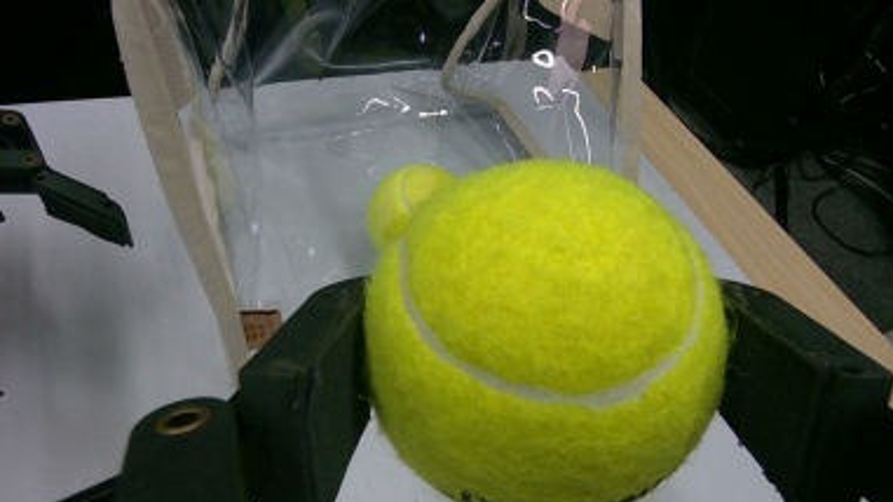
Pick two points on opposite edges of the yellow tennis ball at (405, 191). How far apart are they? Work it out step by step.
True span ≈ 5.4 cm
Edge pixels: (368, 231), (431, 165)
Span in the image = √((431 - 368)² + (231 - 165)²) = 91 px
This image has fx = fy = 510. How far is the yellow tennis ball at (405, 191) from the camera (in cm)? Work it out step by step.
Distance from the camera = focal length · true span / span in the image = 510 · 5.4 / 91 = 30.3 cm
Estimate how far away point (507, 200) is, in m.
0.065
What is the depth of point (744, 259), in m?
0.419
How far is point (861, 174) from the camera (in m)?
1.606
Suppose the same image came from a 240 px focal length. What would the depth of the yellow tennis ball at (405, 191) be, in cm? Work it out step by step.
Distance from the camera = focal length · true span / span in the image = 240 · 5.4 / 91 = 14.2 cm
